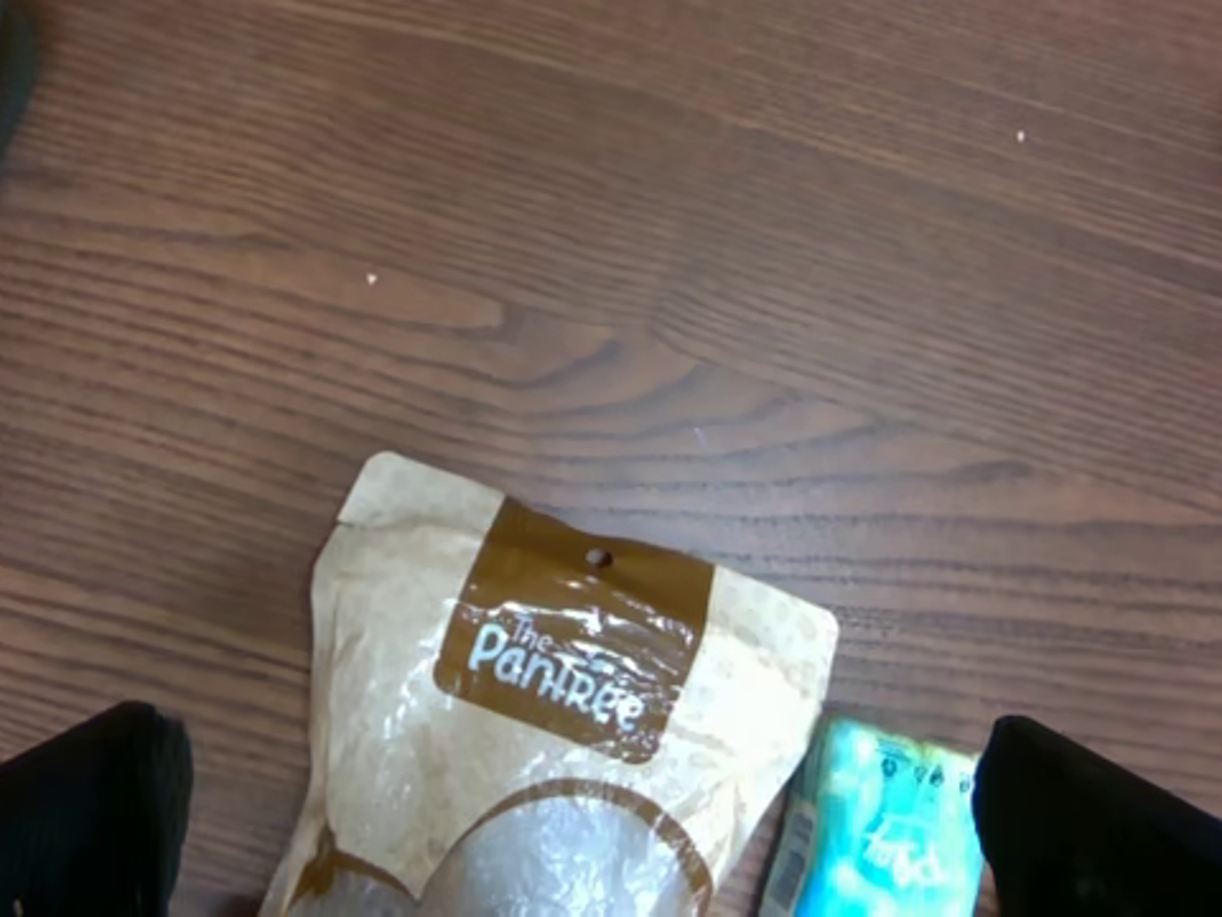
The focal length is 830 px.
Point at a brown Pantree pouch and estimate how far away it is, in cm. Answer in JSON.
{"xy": [568, 683], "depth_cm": 22.9}
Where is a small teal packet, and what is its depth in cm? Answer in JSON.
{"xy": [882, 857], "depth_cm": 22.9}
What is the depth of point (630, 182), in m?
0.284
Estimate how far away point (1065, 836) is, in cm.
7.9
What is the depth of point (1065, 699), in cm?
27.0
